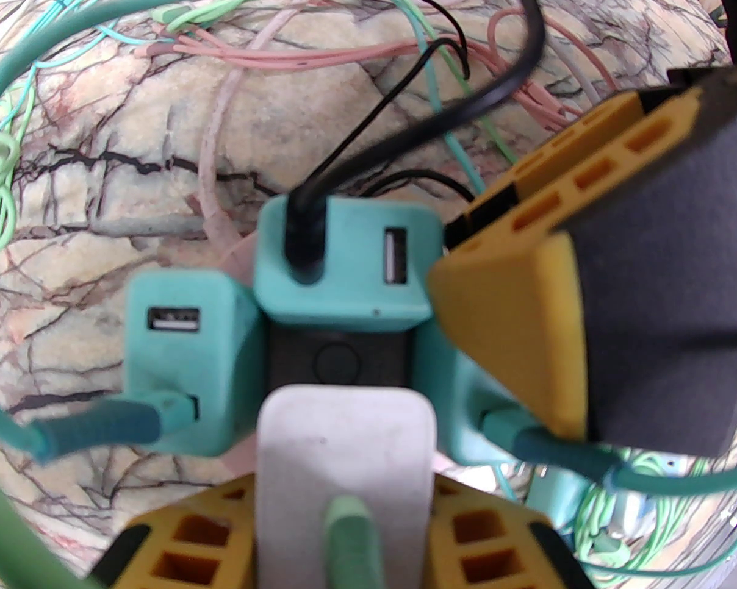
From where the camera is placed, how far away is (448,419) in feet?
0.277

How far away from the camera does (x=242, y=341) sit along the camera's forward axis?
83mm

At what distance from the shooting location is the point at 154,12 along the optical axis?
0.525ft

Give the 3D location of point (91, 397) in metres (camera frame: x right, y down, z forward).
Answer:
(-0.114, 0.044, 0.136)

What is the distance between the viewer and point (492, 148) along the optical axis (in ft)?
0.574

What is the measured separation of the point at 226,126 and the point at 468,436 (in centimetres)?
15.3

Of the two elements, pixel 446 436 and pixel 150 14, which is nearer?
pixel 446 436

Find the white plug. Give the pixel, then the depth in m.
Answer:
[343,440], 0.066 m

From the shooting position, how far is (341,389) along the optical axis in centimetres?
6.8

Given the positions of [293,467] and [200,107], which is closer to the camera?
[293,467]

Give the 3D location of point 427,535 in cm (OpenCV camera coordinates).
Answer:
(1.1, 4.3, 6.3)

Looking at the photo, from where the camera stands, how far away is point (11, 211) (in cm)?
13.7

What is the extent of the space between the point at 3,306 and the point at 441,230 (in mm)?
195

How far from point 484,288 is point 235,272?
0.282 feet

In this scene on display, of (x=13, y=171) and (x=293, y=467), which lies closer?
(x=293, y=467)

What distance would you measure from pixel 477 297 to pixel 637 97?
0.063 metres

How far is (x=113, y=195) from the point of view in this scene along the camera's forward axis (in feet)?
0.483

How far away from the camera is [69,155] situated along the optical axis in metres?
0.146
